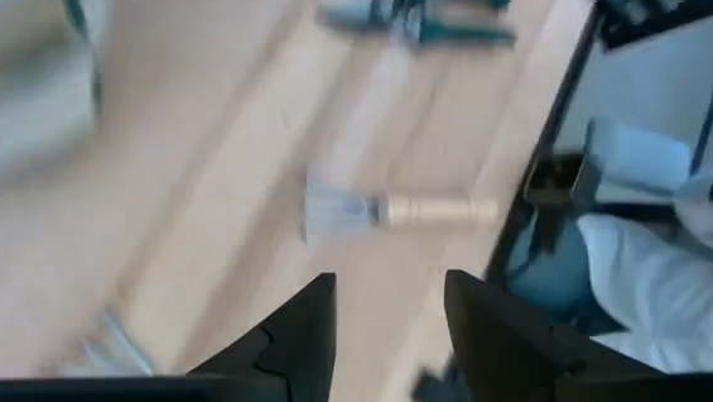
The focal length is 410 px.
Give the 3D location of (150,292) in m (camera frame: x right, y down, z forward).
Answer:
(-0.110, 0.049, 0.214)

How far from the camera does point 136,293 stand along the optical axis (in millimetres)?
211

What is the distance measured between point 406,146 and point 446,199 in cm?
4.7

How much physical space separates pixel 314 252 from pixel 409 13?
17.9 cm

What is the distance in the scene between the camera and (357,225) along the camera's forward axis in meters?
0.274

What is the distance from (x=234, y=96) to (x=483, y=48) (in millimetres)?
210

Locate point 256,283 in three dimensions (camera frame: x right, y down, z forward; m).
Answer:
(-0.060, 0.049, 0.241)

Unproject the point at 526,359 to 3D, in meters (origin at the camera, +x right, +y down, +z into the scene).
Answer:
(0.028, 0.026, 0.066)

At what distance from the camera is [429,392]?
0.286 meters

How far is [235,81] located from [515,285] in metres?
0.261

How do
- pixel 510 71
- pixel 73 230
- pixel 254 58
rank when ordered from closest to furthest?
pixel 73 230 < pixel 254 58 < pixel 510 71

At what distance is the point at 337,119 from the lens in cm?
27.3

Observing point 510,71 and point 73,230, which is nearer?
point 73,230

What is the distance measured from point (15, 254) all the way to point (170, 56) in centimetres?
12.7

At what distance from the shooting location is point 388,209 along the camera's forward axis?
0.270 metres

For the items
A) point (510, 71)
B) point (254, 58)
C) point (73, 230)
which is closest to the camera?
point (73, 230)

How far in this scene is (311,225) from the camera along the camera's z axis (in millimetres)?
259

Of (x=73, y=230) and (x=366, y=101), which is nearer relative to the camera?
(x=73, y=230)

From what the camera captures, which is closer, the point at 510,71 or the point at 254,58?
the point at 254,58

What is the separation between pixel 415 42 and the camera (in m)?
0.299

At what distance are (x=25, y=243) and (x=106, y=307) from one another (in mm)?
48

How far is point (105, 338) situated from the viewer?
0.664ft

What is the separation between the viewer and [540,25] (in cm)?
37.0
